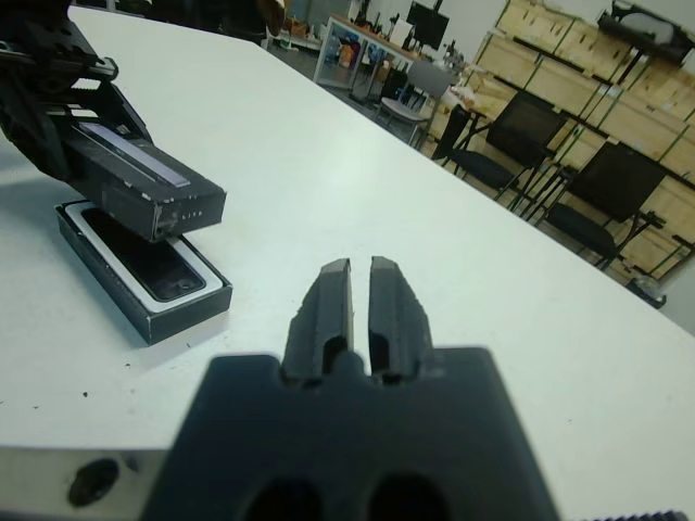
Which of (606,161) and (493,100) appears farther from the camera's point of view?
(493,100)

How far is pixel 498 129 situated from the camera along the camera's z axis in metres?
2.353

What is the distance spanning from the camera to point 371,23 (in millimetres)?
3386

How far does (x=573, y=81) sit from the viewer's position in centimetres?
229.0

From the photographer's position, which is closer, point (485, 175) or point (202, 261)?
point (202, 261)

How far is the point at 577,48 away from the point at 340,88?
219.2cm

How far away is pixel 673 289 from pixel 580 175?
98.1 cm

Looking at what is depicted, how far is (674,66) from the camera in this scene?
1.894 m

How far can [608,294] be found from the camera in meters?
0.469

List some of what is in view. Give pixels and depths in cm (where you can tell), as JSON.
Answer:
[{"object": "dark monitor", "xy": [431, 25], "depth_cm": 316.6}, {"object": "small table", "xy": [374, 42]}]

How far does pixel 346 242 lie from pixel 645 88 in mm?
2799

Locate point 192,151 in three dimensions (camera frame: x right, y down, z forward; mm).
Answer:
(-172, -132, 333)

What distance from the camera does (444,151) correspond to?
230.0cm

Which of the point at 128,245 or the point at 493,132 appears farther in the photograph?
the point at 493,132

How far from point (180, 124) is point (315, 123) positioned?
23.2cm

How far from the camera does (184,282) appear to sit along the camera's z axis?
0.182 meters

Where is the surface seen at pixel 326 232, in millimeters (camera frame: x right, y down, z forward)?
(-32, -45, 315)

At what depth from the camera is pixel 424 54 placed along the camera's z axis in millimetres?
3171
